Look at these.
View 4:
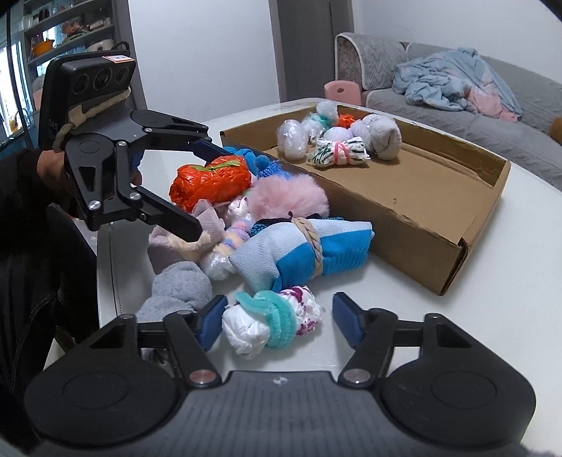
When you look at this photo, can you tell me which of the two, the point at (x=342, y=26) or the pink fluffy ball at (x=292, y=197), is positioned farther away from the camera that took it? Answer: the point at (x=342, y=26)
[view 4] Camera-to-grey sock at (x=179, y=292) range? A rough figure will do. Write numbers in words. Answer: one hundred forty-two millimetres
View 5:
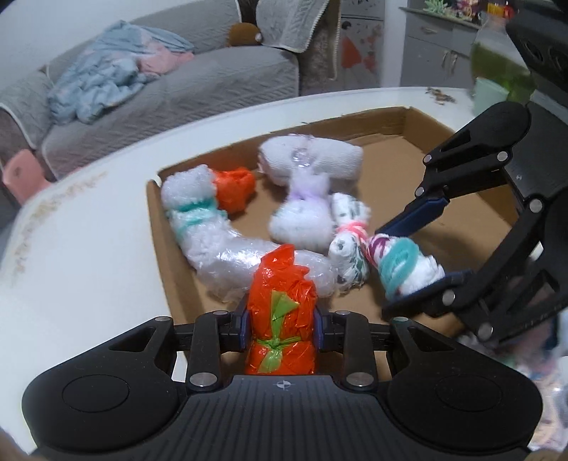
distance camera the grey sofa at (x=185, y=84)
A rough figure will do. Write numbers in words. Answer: eight hundred thirty-four millimetres
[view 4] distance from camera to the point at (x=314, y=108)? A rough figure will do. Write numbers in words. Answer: three hundred fifty-two millimetres
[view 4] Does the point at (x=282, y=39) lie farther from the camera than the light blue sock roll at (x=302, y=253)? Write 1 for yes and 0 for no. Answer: 1
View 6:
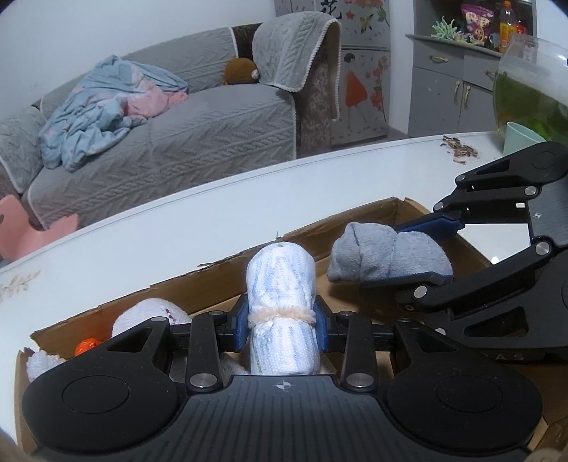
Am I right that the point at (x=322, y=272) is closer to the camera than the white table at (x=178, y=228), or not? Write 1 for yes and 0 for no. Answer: 1
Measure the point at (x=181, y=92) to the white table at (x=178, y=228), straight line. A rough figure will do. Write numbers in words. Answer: one thousand one hundred thirty millimetres
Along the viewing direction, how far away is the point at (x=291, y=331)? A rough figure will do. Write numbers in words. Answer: one hundred millimetres
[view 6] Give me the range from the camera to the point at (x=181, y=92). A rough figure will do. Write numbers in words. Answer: one thousand fifty-nine millimetres
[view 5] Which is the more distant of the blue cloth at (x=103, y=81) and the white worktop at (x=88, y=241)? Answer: the blue cloth
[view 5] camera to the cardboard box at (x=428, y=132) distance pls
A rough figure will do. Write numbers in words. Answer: two hundred seventy-one millimetres
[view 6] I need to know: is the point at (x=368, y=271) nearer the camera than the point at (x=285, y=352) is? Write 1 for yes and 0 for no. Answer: 0
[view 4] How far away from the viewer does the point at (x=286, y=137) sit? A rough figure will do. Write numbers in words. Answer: two hundred ninety millimetres
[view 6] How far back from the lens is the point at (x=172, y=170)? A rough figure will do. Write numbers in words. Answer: eight hundred forty-six millimetres
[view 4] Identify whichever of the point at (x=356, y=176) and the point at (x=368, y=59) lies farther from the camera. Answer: the point at (x=368, y=59)
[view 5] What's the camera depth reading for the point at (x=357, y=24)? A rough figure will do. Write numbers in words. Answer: one thousand sixty-seven millimetres
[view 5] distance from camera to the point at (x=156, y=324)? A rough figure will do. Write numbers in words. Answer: eighty-five millimetres
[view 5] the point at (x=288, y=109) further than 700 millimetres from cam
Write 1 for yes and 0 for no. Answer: 0
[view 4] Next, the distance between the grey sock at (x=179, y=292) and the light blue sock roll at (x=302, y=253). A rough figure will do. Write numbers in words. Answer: seventy-five millimetres
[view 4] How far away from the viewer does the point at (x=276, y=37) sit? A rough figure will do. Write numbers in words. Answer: one thousand eighty-five millimetres
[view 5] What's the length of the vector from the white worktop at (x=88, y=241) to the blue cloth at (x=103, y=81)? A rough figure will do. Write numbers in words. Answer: nine hundred sixty millimetres
